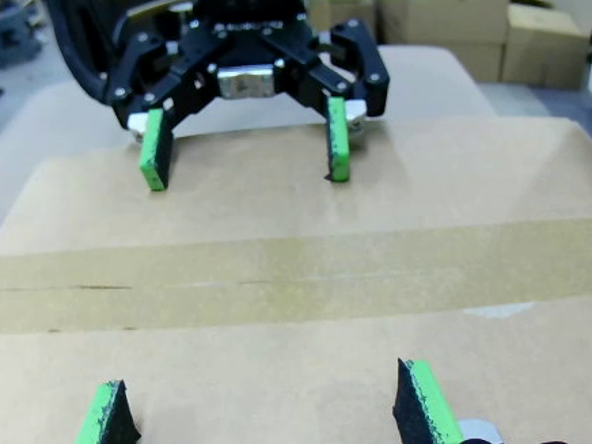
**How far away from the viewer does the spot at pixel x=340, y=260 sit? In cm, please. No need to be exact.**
20

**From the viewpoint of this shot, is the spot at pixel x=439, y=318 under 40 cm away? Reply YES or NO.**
YES

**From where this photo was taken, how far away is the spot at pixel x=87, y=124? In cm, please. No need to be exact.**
55

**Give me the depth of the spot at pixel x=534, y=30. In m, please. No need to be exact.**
2.37

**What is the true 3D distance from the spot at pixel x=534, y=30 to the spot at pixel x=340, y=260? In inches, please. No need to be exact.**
108

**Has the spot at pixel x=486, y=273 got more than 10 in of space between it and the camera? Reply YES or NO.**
NO

